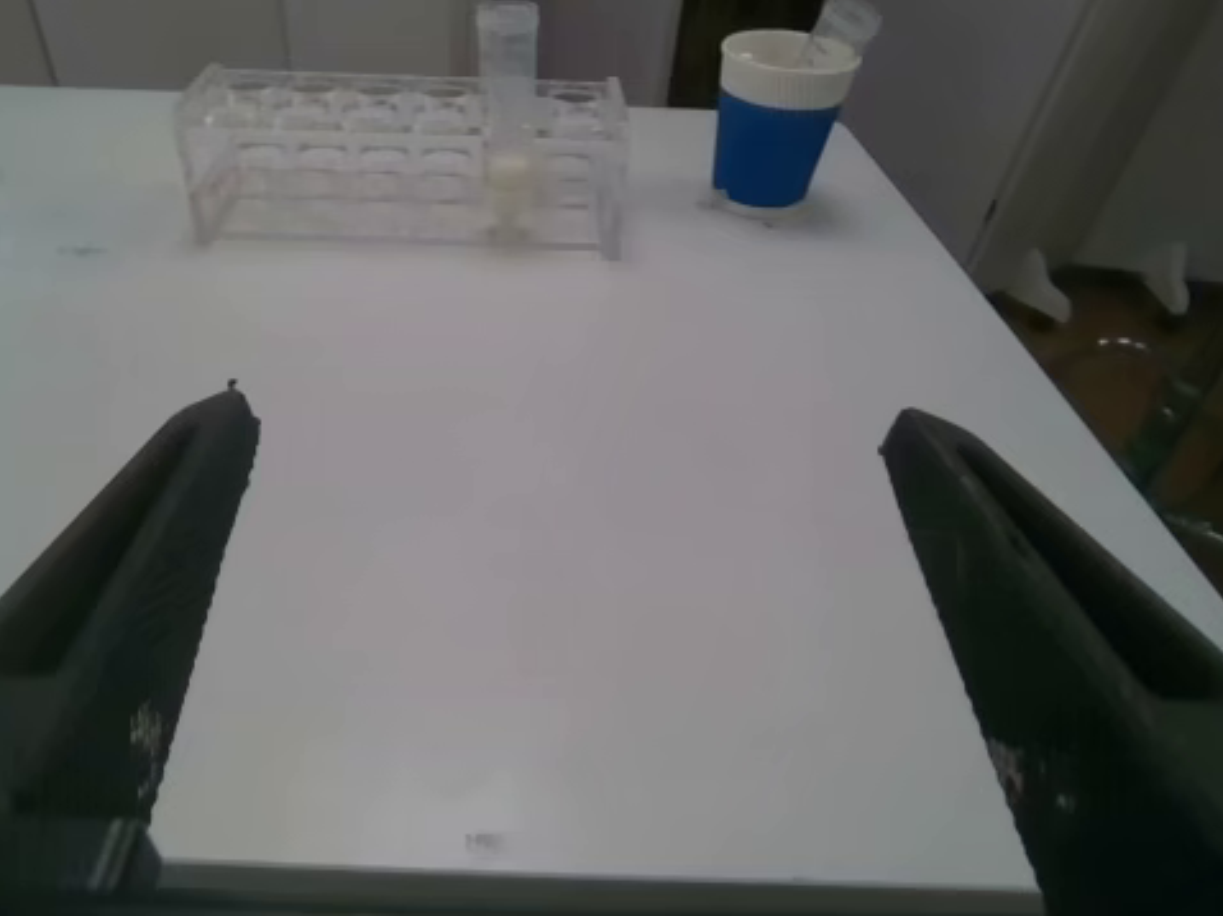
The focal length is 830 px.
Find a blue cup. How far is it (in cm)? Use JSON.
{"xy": [781, 95], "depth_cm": 45.5}
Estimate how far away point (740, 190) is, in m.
0.504
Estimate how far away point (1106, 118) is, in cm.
149.4
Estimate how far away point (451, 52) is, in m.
1.041
